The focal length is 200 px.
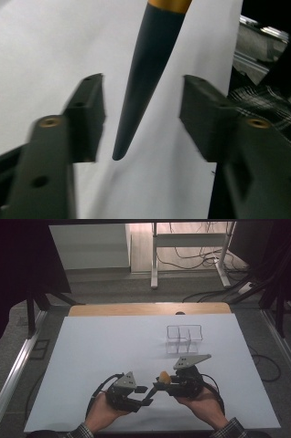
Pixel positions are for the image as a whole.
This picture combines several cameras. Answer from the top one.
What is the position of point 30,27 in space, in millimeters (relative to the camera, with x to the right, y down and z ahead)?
(-120, -85, 196)

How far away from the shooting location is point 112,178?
151 mm

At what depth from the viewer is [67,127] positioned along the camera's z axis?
0.245ft

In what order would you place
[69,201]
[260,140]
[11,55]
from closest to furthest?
[69,201]
[260,140]
[11,55]

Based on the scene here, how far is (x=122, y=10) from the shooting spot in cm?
24.4

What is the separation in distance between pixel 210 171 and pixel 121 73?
0.123 meters

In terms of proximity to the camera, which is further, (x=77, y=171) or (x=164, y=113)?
(x=164, y=113)

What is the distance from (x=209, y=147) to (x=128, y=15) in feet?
0.691

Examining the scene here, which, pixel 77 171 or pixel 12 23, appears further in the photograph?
pixel 12 23

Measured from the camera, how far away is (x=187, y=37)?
24.8 cm

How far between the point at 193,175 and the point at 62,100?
0.130 m

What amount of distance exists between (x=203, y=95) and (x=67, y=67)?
0.470ft

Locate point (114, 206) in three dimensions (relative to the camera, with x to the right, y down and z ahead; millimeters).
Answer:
(-22, 71, 143)

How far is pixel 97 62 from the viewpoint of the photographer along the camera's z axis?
19.7cm

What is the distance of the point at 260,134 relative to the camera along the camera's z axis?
2.89 inches

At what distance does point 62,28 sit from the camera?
0.676ft

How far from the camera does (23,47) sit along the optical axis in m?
0.184
